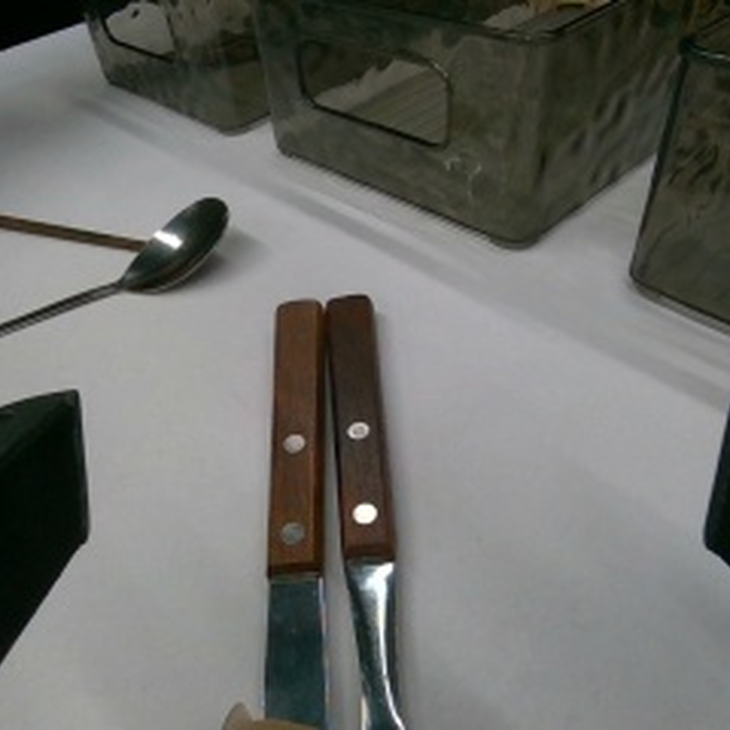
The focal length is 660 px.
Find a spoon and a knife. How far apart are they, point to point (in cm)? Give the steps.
Spoon: pixel (184, 241), depth ~ 25.0 cm
Knife: pixel (366, 521), depth ~ 16.1 cm
Gap across the image ~ 10.6 cm
Depth gap = 25.0 - 16.1 = 8.9 cm
Straight-line distance = sqrt(gap across the image**2 + depth gap**2) = sqrt(10.6**2 + 8.9**2) = 13.8 cm
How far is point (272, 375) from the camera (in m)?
0.215
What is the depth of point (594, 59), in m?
0.215
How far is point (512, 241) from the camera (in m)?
0.244
